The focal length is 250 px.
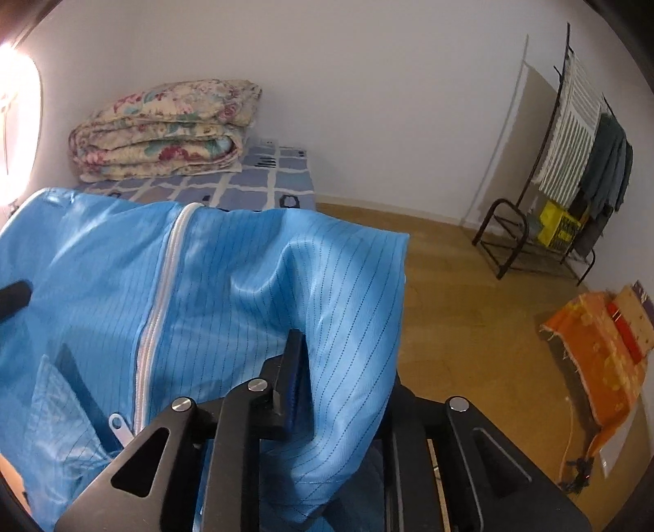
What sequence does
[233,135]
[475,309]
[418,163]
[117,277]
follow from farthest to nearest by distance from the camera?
[418,163] → [475,309] → [233,135] → [117,277]

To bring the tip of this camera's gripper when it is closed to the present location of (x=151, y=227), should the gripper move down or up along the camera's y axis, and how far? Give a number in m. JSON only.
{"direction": "up", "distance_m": 0.067}

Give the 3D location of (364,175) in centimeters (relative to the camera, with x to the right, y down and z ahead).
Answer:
(22.1, -50.1, 123.4)

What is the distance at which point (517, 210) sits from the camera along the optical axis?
990mm

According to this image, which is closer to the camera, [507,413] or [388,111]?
[507,413]

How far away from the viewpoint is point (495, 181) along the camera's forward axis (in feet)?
4.231

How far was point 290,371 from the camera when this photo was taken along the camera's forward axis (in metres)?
0.084

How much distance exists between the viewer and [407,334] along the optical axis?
0.751 meters

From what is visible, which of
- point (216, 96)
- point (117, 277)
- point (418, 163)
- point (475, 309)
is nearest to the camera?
point (117, 277)

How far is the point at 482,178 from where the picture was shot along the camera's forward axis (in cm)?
128.0

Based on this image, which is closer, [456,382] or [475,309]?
[456,382]

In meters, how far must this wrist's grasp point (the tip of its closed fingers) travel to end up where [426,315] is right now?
0.798

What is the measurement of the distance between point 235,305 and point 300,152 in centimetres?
104.0

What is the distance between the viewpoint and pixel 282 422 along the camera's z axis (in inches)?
2.53

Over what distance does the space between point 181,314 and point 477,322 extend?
1.017 meters

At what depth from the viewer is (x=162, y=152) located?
0.618 metres

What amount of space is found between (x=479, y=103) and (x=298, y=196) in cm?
120.3

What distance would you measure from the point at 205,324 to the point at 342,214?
46.54 inches

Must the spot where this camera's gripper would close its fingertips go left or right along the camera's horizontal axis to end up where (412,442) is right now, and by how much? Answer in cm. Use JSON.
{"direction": "right", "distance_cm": 2.3}

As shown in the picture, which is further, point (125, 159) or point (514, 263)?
point (514, 263)

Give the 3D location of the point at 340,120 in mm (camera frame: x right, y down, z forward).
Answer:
(84, -706, 1025)

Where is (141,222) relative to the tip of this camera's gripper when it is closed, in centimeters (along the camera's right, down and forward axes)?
(-13.0, -7.2, 1.5)

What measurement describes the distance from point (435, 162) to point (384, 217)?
1.449 ft

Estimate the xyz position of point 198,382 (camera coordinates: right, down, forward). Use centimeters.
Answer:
(-6.3, 5.7, 10.9)

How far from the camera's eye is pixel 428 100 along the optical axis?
96.5 cm

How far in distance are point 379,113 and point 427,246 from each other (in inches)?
27.61

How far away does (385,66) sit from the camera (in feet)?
2.773
